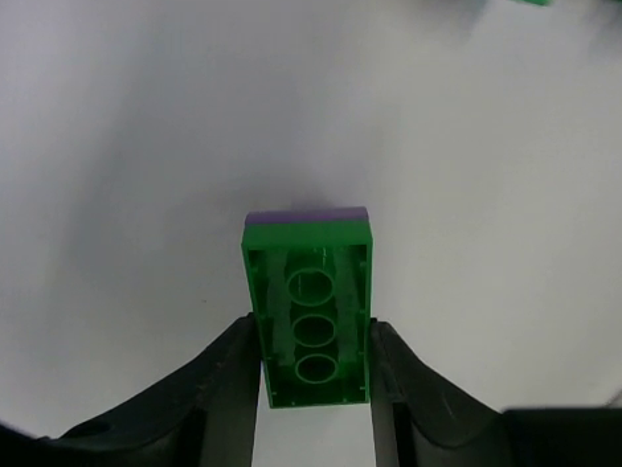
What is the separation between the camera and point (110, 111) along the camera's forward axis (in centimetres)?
14.5

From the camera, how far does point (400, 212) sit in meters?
0.169

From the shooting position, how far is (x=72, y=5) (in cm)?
13.0

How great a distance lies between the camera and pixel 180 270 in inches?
6.83

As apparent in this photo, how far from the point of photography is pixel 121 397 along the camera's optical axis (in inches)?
7.96

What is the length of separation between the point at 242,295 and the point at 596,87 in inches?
5.13

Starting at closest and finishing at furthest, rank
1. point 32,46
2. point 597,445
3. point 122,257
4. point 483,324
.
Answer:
1. point 597,445
2. point 32,46
3. point 122,257
4. point 483,324

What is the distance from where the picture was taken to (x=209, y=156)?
15.4 cm

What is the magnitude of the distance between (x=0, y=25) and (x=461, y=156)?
5.02 inches

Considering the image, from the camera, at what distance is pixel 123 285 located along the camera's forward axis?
0.573 ft

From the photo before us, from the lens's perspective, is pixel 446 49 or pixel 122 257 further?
pixel 122 257

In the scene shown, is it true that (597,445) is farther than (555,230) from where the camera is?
No

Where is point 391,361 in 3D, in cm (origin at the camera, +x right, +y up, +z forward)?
(1.7, -2.7, 10.6)

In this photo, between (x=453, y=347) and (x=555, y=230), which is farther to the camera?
(x=453, y=347)

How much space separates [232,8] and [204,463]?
0.106m

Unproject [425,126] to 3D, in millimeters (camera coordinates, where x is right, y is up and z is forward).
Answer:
(34, 32, 155)

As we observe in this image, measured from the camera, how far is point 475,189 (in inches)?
6.60

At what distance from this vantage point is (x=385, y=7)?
0.448ft

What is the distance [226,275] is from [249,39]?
76mm

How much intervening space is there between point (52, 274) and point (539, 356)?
0.623 ft

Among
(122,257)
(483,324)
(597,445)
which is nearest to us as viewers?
(597,445)

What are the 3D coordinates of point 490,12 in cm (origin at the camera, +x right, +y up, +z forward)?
(4.8, 5.9, 13.9)
